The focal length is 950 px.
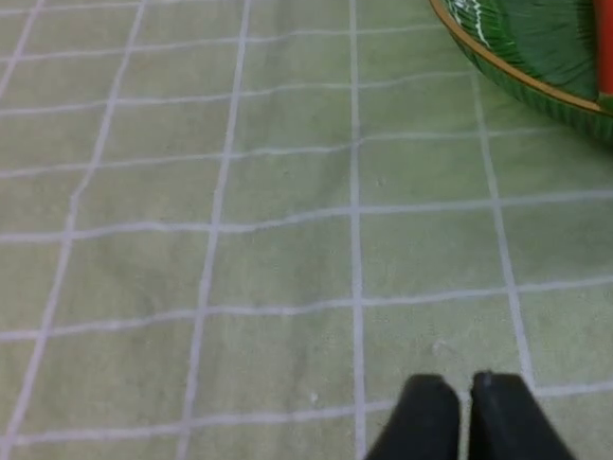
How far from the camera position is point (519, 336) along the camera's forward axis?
0.27m

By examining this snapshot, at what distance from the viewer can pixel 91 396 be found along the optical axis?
282mm

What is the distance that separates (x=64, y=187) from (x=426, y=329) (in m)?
0.15

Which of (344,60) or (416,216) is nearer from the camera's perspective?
(416,216)

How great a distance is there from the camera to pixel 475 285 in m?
0.29

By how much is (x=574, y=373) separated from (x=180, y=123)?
0.604 feet

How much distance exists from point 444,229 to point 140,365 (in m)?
0.10

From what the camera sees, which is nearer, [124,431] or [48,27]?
[124,431]

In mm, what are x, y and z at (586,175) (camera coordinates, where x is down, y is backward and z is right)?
(-19, -320, 96)

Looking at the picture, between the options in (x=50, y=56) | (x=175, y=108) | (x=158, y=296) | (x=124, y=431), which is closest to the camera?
(x=124, y=431)

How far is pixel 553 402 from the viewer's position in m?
0.26

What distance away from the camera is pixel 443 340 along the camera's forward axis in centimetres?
27.7

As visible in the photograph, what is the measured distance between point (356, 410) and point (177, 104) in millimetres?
167

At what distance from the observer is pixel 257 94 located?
38.1 centimetres

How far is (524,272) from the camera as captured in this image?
0.29 m

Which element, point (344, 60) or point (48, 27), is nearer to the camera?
point (344, 60)

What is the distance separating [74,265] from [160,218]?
0.03 meters

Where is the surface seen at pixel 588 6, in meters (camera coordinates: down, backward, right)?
(-0.097, -0.400, 0.121)

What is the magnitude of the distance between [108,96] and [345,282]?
146 millimetres

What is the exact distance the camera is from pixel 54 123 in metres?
0.38

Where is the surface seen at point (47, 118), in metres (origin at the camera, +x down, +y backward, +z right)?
(-0.043, -0.387, -0.099)

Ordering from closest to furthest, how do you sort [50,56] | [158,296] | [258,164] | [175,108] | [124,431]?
[124,431] < [158,296] < [258,164] < [175,108] < [50,56]

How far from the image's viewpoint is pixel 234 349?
0.939ft
